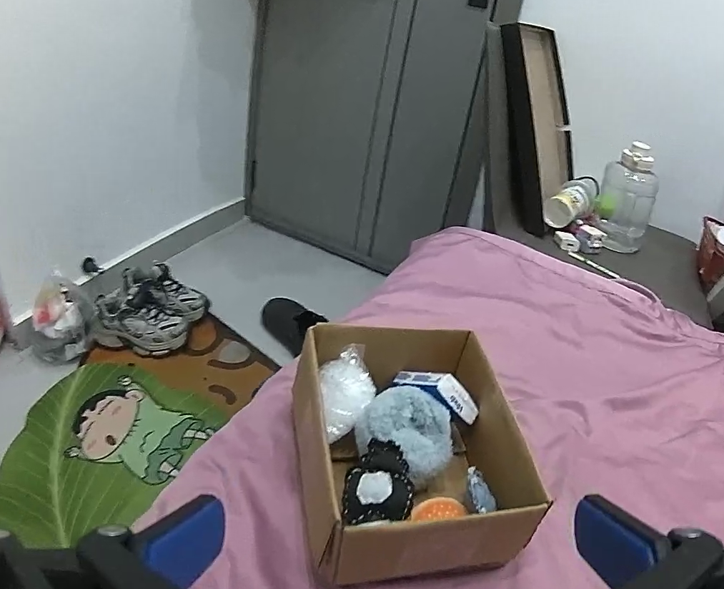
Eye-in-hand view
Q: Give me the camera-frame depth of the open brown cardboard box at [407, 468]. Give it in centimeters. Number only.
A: 40.2
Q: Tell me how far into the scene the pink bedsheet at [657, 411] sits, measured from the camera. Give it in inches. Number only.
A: 22.2
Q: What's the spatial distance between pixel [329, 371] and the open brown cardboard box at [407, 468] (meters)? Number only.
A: 0.117
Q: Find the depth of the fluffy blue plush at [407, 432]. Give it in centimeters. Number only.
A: 42.9
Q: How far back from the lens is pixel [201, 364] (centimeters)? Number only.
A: 123.5
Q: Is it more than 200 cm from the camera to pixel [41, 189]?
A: No.
